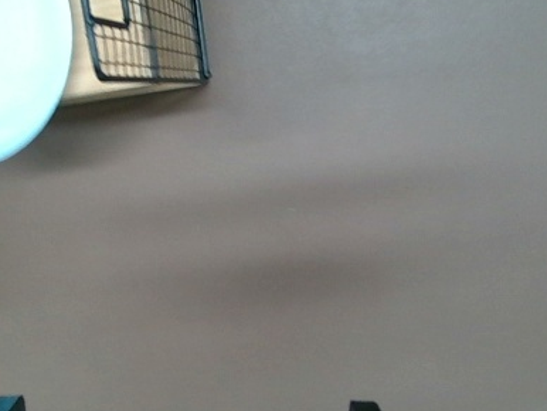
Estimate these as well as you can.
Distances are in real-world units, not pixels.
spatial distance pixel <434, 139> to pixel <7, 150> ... 14.1 inches
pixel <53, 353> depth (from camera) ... 23.7 inches
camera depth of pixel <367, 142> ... 20.3 inches
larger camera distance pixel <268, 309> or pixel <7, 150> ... pixel <268, 309>
